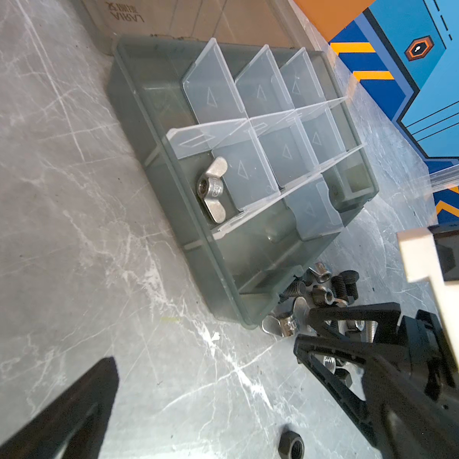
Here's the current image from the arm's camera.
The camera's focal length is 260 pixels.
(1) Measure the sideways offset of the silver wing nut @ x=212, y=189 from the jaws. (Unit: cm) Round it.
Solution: About 2 cm left.
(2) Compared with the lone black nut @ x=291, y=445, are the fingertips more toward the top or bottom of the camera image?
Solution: The fingertips are nearer the top of the camera image than the lone black nut @ x=291, y=445.
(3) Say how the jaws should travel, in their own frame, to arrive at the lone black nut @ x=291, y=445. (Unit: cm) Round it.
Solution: Go 4 cm right, 17 cm down and 6 cm forward.
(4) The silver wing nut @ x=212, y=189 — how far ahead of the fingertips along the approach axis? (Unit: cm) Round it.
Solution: Estimated 14 cm.
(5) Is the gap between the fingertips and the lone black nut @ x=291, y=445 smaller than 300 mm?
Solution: yes
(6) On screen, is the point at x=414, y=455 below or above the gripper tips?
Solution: The point at x=414, y=455 appears below the gripper tips in the photo.
